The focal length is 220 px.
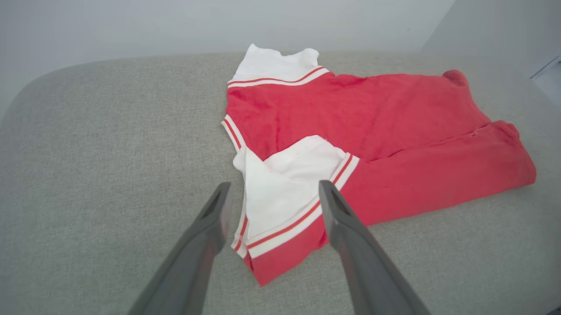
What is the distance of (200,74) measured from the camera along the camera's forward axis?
347 millimetres

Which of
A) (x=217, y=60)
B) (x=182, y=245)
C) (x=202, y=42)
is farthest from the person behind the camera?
(x=202, y=42)

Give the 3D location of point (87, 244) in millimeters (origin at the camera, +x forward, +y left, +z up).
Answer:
(209, 194, -96)

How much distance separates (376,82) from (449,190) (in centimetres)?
19.7

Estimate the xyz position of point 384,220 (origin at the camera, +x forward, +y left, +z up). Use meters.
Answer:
(0.247, -0.121, -0.082)

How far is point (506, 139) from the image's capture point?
0.318 metres

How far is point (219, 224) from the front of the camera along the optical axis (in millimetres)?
81

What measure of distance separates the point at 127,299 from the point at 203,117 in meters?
0.217

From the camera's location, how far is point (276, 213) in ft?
0.741

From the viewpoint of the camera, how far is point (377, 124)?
12.49 inches

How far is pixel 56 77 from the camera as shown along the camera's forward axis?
33.1cm

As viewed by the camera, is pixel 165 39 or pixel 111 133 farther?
pixel 165 39

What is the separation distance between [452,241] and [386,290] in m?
0.285

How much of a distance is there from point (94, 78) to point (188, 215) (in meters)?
0.284

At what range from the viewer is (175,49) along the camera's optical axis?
51.9 cm

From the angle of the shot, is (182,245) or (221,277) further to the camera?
(221,277)

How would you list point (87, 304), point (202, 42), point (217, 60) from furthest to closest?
point (202, 42) > point (217, 60) > point (87, 304)

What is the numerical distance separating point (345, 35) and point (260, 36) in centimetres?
24.3

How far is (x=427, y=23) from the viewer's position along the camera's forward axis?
0.638m

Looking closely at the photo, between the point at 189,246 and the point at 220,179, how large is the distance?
0.190 meters

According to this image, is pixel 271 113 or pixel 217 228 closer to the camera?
pixel 217 228

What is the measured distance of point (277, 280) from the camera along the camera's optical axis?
8.54 inches

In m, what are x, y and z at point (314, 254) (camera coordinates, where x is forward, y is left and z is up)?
(0.231, -0.038, -0.113)
